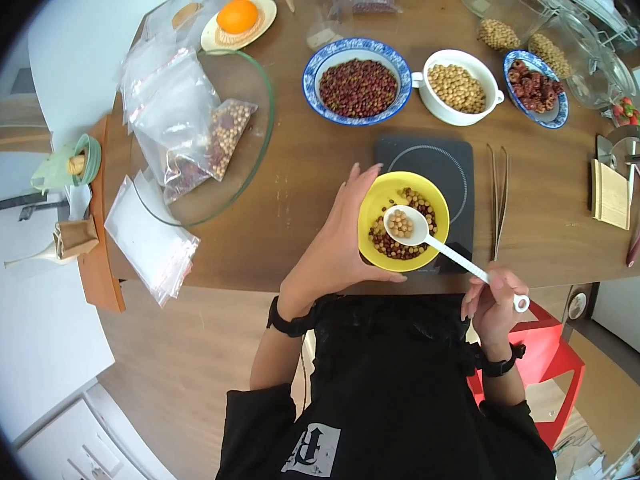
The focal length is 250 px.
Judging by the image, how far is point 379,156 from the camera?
325 millimetres

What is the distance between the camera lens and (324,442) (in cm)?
20.5

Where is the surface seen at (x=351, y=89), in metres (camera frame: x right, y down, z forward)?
(0.038, -0.198, 0.277)

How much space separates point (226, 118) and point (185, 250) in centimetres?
22.8

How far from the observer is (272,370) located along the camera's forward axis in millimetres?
328

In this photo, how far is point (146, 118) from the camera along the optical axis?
0.925 ft

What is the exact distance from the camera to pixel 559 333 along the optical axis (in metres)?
0.55

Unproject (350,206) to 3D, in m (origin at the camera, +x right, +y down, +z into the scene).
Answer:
(0.032, -0.036, 0.259)

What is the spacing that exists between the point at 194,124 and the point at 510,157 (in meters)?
0.49

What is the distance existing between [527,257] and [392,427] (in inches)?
14.63

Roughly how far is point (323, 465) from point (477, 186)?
0.42 metres

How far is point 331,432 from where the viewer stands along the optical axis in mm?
219

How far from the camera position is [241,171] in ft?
1.16

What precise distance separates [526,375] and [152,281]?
1.26 metres

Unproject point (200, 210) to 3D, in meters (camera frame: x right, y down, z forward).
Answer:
(-0.197, -0.049, 0.369)

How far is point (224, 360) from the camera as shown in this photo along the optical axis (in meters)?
1.23

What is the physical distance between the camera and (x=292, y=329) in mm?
304

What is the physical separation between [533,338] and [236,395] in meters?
0.92
